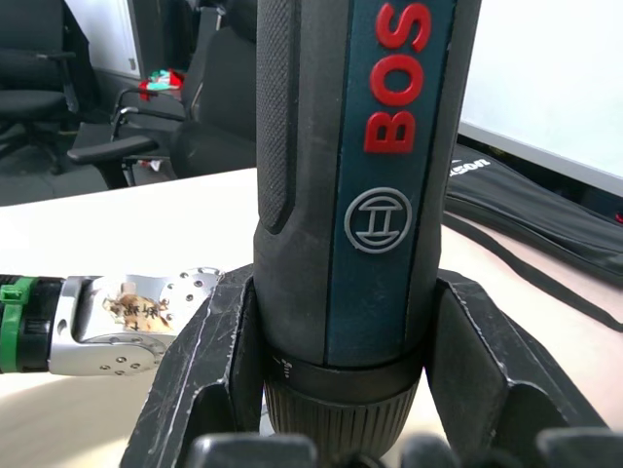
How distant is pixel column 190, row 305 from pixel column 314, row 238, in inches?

It comes to 7.8 in.

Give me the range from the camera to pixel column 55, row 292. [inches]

Pixel column 55, row 292 sits about 8.6 in away.

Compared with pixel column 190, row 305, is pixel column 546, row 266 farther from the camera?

yes

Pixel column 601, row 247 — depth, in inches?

17.4 in from the camera.

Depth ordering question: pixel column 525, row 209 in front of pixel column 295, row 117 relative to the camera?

no

